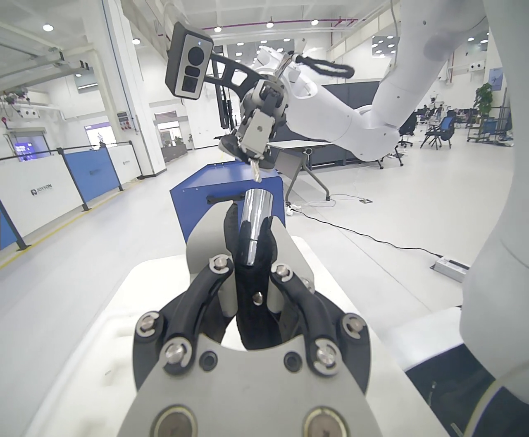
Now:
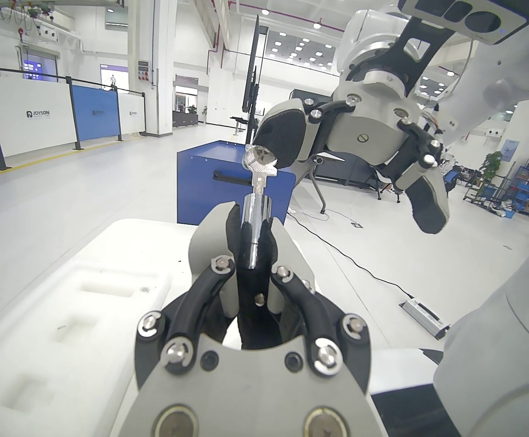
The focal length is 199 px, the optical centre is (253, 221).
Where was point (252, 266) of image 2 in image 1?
moved
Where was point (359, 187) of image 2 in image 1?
[358, 162]
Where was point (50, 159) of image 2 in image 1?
[64, 226]
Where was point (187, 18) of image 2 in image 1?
[149, 59]
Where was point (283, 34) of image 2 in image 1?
[241, 44]
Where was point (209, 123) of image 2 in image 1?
[198, 148]
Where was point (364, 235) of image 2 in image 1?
[377, 209]
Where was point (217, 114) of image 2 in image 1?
[202, 137]
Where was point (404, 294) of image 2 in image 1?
[432, 255]
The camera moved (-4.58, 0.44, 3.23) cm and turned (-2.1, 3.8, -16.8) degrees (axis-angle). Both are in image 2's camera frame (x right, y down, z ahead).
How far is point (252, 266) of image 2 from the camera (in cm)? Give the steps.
Same point in image 1: it moved, so can't triangulate
Estimated depth ≈ 11.2 cm
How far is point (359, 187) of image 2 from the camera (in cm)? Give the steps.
Same point in image 1: (358, 162)
Lens distortion: small
Corrected for the turn = (358, 162) rotated by (2.1, -3.8, 16.8) degrees = (356, 187)
Disparity in x = 356 - 359 = -3 px, too small to triangulate
Estimated depth ≈ 440.9 cm
